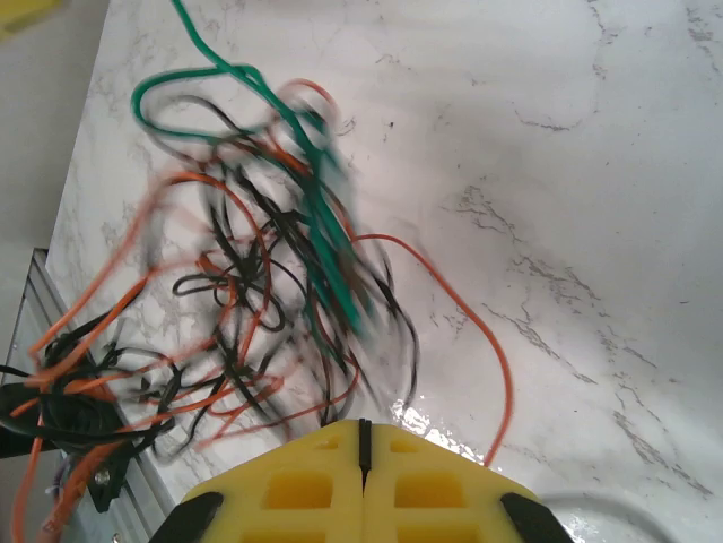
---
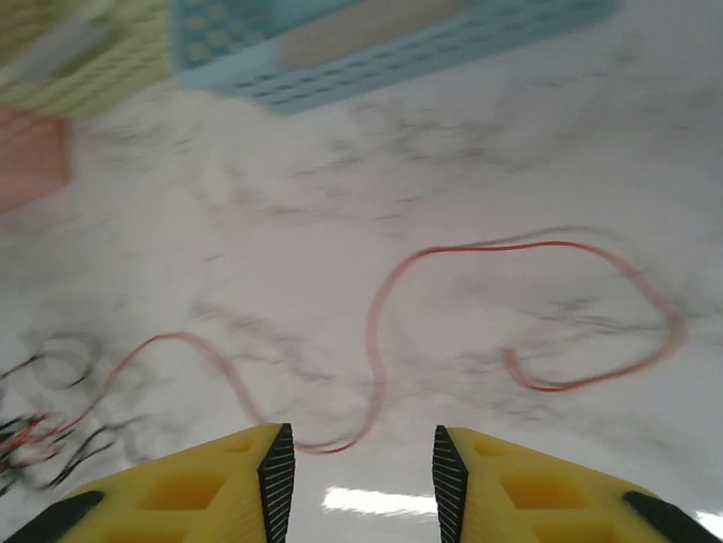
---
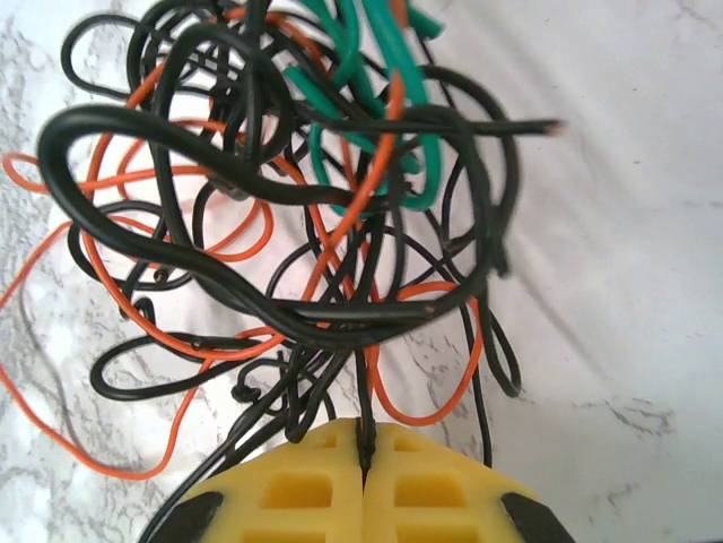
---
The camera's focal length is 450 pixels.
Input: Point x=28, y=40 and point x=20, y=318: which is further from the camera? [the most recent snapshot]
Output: point x=28, y=40
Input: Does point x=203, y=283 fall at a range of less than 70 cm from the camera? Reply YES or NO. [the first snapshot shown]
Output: YES
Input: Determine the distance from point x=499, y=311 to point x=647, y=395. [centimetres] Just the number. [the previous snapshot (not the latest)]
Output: 7.4
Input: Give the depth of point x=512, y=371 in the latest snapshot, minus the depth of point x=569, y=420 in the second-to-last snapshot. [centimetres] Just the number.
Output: -9.5
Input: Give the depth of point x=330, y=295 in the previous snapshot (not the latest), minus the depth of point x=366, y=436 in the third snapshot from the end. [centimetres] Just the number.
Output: 19.1
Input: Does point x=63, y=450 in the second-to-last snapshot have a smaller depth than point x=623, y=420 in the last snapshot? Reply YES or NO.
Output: NO
